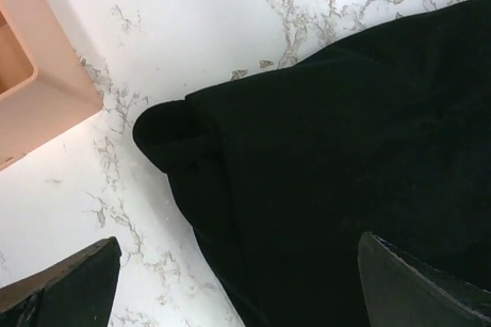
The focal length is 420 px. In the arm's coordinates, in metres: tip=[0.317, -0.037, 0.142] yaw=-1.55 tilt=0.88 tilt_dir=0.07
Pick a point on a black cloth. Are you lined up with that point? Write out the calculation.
Black cloth: pixel (423, 132)
Spot straight below the gripper: (250, 227)
Error right in the image ≈ 0.101 m
Error up in the image ≈ 0.054 m
Image right, in the arm's axes = (cos(yaw), sin(yaw)) = (cos(-1.55), sin(-1.55)) = (0.021, -1.000)
Image up, in the arm's axes = (-sin(yaw), cos(yaw)) = (1.000, 0.021)
Move = error right × image right + error up × image up = 0.101 × (0.021, -1.000) + 0.054 × (1.000, 0.021) = (0.056, -0.100) m
Goal = tip + move = (0.317, -0.037) + (0.056, -0.100) = (0.373, -0.137) m
Distance to move = √(0.056² + (-0.100)²) = 0.115 m
Lined up (within 0.02 m)? 0.115 ≥ 0.02, so no
